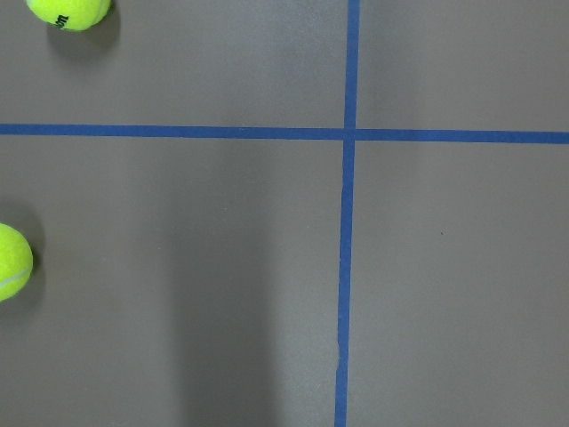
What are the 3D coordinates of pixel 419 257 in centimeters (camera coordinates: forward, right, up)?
(35.6, 11.7, -4.0)

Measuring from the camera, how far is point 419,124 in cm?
35.3

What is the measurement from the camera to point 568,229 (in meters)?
0.348

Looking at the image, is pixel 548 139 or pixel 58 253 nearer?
pixel 548 139

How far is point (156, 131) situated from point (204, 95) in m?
0.053

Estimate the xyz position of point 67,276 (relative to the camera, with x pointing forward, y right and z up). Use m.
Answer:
(0.374, -0.199, -0.059)

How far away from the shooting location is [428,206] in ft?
1.163

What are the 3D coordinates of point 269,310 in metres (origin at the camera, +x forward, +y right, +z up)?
(0.364, -0.013, -0.087)

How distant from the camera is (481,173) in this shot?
1.152ft

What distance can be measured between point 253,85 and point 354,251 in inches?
6.69

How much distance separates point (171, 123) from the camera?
0.366m

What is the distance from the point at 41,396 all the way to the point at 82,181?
202mm

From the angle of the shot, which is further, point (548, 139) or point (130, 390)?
point (130, 390)

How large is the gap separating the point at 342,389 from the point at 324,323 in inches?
2.38

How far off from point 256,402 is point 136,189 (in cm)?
21.9

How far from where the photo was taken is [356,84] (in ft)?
1.167

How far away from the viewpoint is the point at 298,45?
35.8 cm

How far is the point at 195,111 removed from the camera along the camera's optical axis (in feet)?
1.196

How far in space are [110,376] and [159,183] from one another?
0.597 feet

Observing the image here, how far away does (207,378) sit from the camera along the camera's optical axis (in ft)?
1.209
